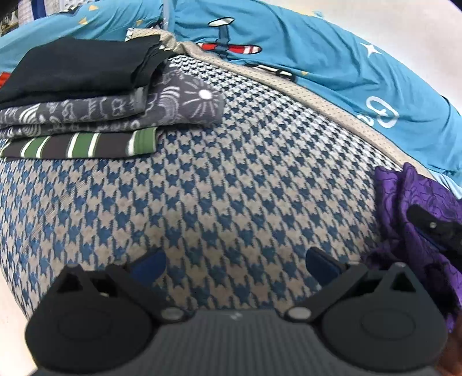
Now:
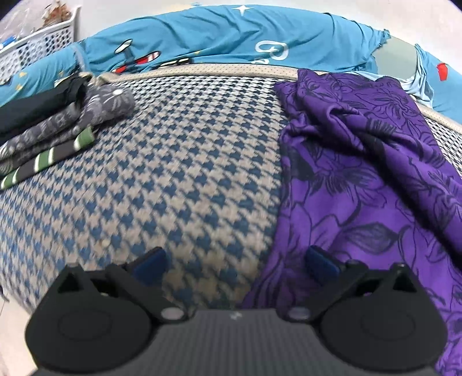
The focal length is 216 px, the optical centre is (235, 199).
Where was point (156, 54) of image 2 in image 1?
[255, 49]
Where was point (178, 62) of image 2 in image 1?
[278, 72]
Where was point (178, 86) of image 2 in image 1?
[273, 107]
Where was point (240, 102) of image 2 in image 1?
[338, 174]
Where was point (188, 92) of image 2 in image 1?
[282, 123]
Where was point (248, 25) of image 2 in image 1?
[370, 72]
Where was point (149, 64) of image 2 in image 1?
[244, 58]
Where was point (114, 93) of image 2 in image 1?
[200, 95]
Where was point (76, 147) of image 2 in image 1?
[130, 152]
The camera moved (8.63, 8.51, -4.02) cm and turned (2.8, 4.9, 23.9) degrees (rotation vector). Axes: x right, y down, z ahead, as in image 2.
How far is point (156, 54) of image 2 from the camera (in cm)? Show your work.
Match in image 1: (255, 49)
Lens distortion: too large to triangulate
Depth by eye ~ 44.4 cm
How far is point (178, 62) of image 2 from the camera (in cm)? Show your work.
Match in image 1: (278, 72)
Lens distortion: too large to triangulate
Depth by eye ~ 42.8 cm
